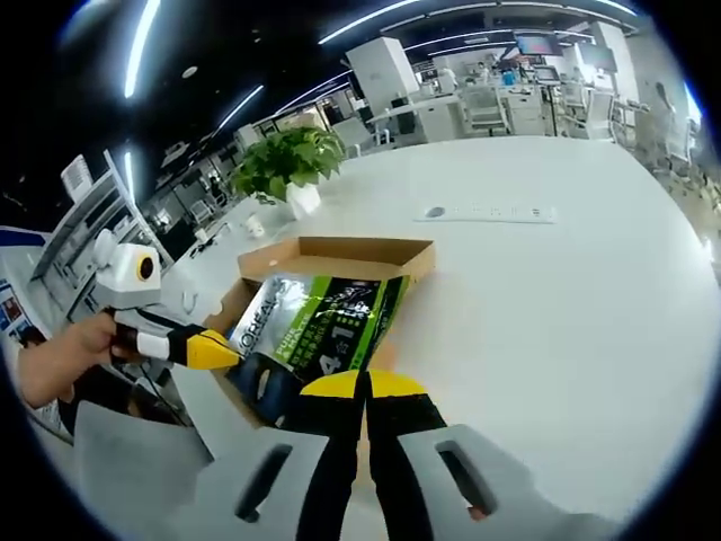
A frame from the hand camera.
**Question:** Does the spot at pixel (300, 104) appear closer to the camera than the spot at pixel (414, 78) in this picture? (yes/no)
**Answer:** no

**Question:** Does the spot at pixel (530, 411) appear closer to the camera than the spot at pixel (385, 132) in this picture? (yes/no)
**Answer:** yes

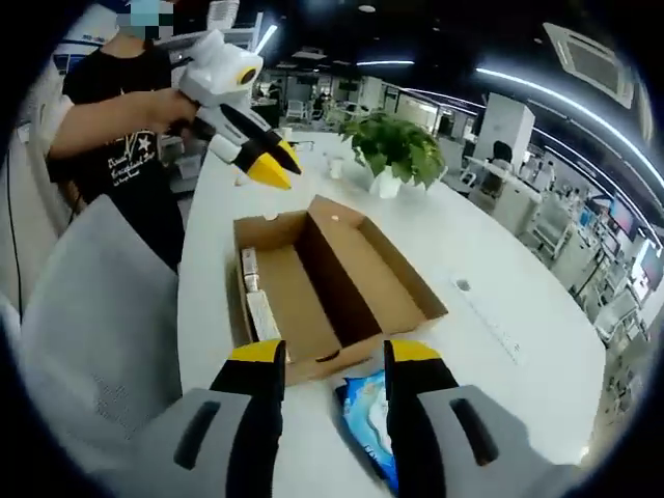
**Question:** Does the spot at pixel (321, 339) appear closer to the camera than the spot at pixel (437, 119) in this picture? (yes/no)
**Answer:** yes

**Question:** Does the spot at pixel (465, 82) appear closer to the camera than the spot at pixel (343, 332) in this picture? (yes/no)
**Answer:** no

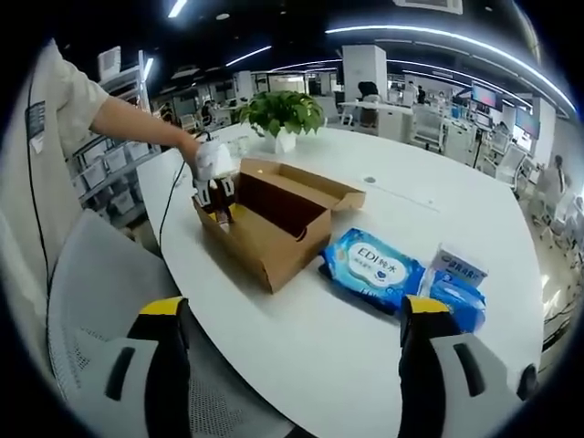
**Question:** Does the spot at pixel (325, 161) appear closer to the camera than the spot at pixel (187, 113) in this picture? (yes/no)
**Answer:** yes

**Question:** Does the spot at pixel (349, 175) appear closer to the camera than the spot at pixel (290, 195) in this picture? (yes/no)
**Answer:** no

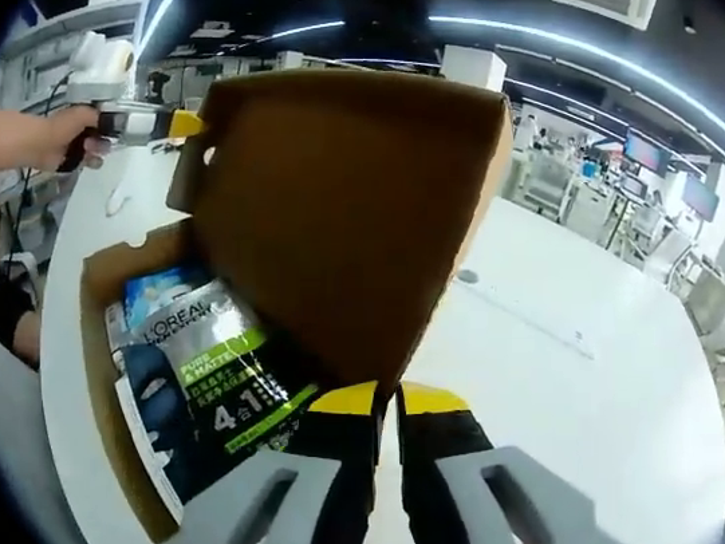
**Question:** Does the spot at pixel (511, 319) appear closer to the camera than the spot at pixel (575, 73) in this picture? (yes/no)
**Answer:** yes

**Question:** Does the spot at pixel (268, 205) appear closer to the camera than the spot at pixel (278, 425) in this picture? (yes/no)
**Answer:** no

